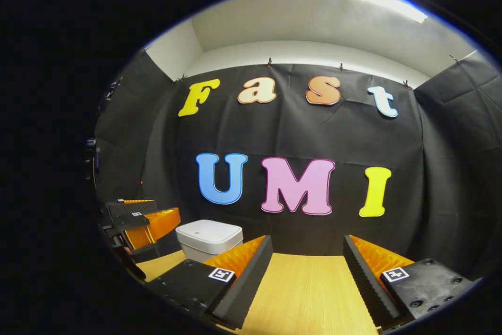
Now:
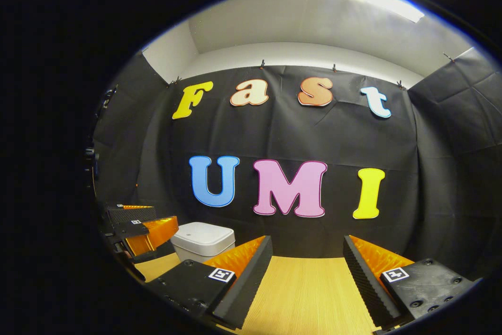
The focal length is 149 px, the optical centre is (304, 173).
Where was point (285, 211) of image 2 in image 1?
[293, 208]
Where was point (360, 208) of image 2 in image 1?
[367, 206]
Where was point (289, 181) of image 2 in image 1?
[297, 179]
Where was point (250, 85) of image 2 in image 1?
[258, 83]
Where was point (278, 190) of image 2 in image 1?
[286, 188]
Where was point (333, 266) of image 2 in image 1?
[339, 264]
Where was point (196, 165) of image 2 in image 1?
[203, 162]
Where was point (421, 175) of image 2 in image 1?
[426, 174]
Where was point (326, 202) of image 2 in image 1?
[333, 200]
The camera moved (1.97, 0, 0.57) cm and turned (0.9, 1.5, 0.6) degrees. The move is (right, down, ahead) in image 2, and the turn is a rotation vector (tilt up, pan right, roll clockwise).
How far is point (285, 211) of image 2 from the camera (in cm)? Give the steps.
In image 1: (293, 208)
Lens distortion: too large to triangulate
Depth by eye: about 73.1 cm
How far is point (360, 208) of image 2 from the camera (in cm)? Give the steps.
In image 1: (367, 206)
Lens distortion: too large to triangulate
Depth by eye: about 74.2 cm
